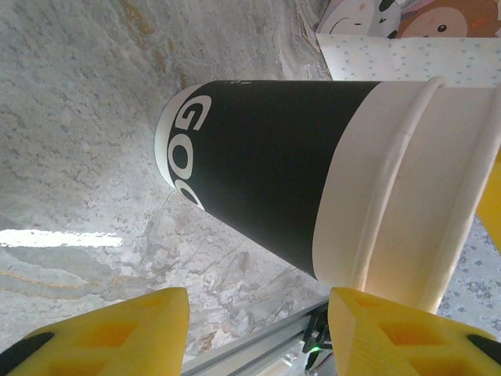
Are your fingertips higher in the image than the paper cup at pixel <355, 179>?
No.

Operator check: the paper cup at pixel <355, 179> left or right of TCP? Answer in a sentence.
Compared with the jaws, the paper cup at pixel <355, 179> is off to the right.

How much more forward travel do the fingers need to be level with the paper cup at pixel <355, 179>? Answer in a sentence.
The paper cup at pixel <355, 179> lies ahead of the gripper tips, along the gripper axis, by 6 mm.

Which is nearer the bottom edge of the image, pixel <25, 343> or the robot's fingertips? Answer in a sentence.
Pixel <25, 343> is closer to the bottom edge than the robot's fingertips.

